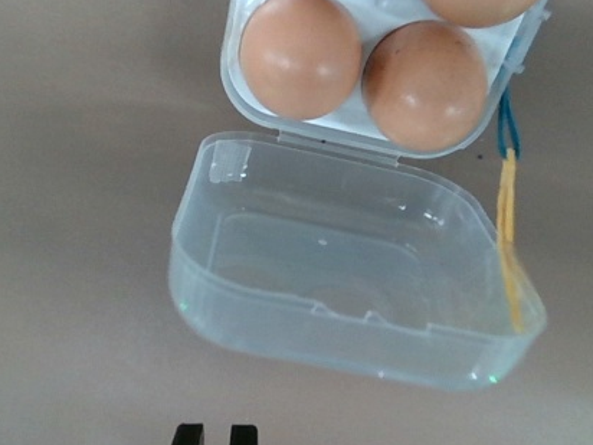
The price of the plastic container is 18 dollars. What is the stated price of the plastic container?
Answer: The stated price of the plastic container is 18 dollars.
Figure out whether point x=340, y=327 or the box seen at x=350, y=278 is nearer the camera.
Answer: point x=340, y=327
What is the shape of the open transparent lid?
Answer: Rectangular with rounded corners
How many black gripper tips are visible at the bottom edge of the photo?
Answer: Two
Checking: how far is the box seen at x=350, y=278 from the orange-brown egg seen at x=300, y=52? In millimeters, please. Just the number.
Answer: 77
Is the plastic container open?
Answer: Yes, it is open.
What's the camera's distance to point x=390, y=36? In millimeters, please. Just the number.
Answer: 198
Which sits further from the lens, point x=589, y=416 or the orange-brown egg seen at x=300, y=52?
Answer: point x=589, y=416
